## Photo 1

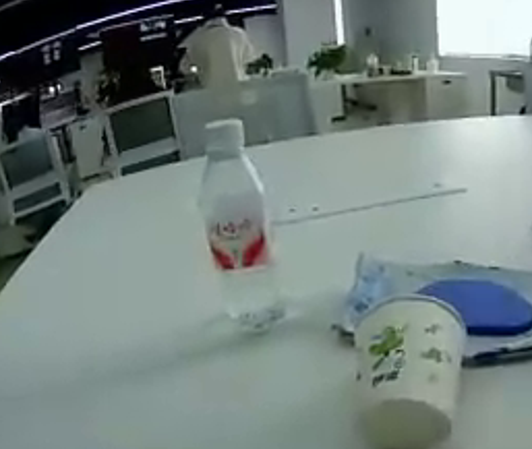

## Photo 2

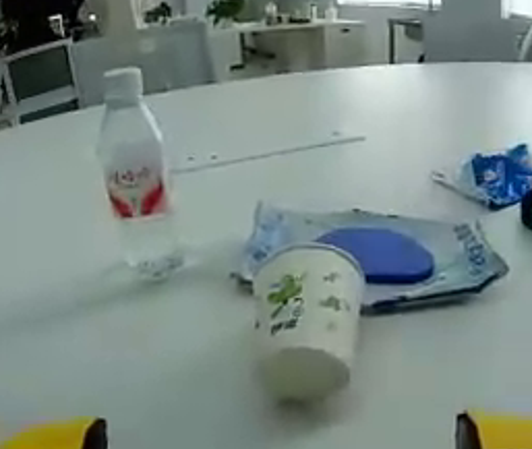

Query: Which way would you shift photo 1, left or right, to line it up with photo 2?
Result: left
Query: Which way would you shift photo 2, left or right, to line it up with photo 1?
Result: right
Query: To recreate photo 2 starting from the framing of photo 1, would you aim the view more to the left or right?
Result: right
